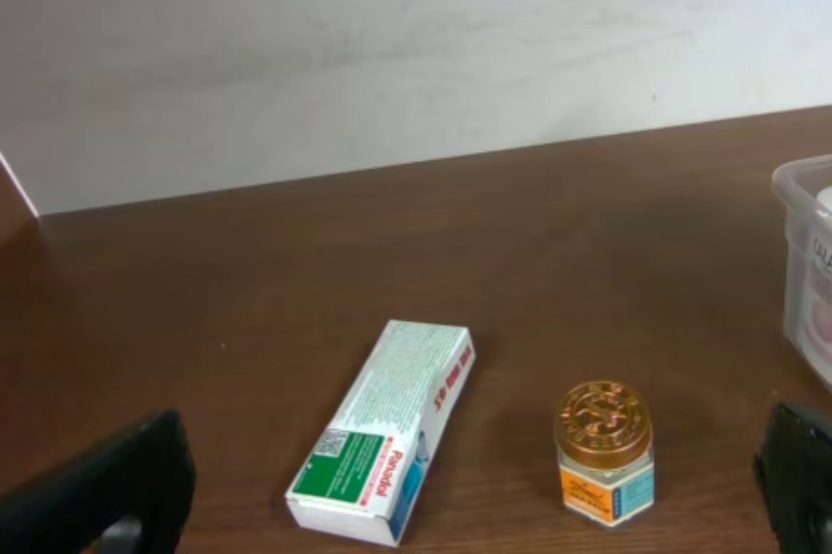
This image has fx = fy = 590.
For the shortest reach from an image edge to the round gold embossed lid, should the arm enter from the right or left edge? Right
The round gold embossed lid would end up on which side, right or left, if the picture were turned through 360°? Right
